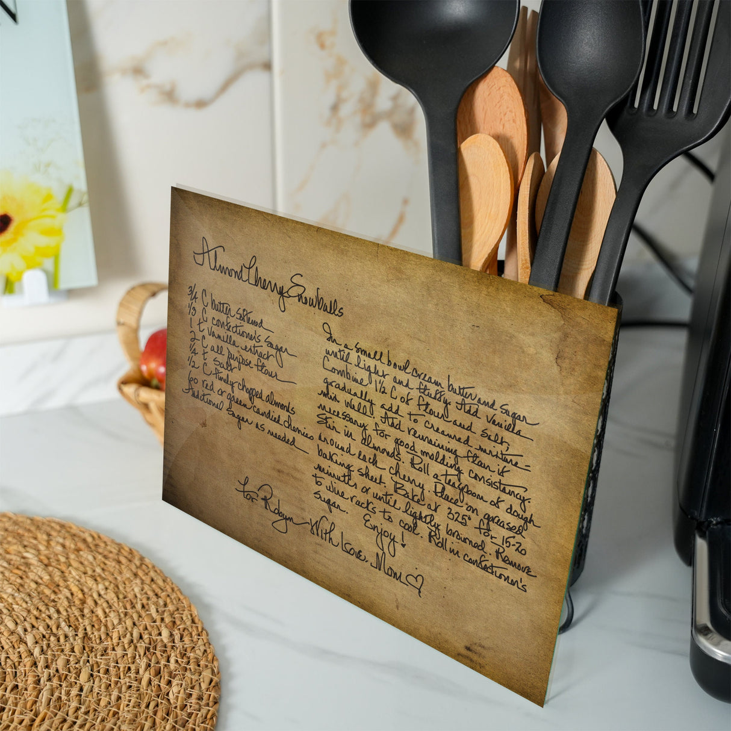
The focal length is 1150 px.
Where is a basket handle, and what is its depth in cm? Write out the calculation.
Location: (133, 318)
Edges: (127, 361), (143, 283)
Span in the image = sqrt((143 - 127)**2 + (361 - 283)**2) = 80 px
Actual span ~ 6.3 cm
Distance = focal length * actual span / span in the image = 1150 * 6.3 / 80 = 90.6 cm
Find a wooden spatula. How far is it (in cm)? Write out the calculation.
Location: (533, 115)
Edges: (514, 277), (527, 10)
Span in the image = sqrt((527 - 514)**2 + (277 - 10)**2) = 267 px
Actual span ~ 17.3 cm
Distance = focal length * actual span / span in the image = 1150 * 17.3 / 267 = 74.5 cm
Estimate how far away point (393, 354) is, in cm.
70.8
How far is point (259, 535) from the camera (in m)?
0.81
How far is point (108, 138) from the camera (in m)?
0.93
